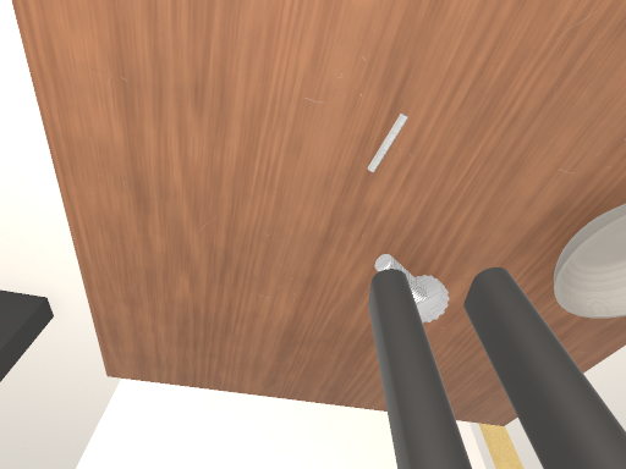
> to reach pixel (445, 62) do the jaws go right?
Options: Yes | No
Yes
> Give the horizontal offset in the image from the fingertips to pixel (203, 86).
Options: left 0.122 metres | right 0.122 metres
left 0.122 metres
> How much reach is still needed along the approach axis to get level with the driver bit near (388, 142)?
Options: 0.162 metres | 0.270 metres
0.162 metres
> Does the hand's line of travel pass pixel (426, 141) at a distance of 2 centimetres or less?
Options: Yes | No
No
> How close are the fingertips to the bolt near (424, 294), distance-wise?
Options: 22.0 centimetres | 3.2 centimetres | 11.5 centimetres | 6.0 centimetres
22.0 centimetres
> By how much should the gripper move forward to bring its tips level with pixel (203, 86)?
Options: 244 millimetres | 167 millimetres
167 millimetres
